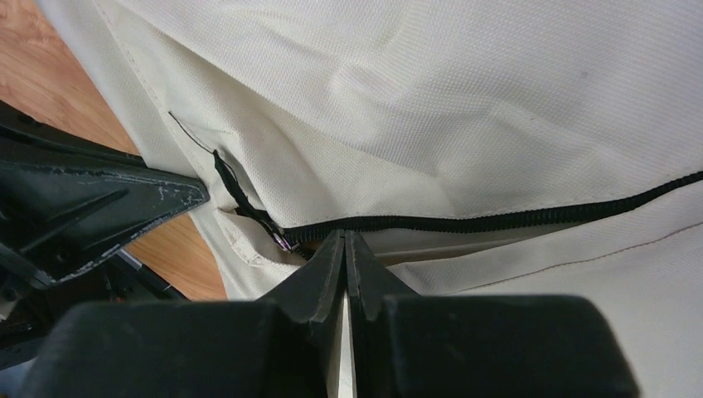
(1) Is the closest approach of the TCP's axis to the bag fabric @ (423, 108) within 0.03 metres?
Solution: Nope.
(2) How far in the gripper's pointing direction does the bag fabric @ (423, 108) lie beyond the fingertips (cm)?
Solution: 1.4 centimetres.
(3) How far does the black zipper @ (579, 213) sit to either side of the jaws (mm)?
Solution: It comes to 87 millimetres right.
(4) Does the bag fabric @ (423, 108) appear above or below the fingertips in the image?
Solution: In the image, the bag fabric @ (423, 108) is above the fingertips.
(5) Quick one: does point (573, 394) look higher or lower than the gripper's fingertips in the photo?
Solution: Point (573, 394) is lower in the photo.
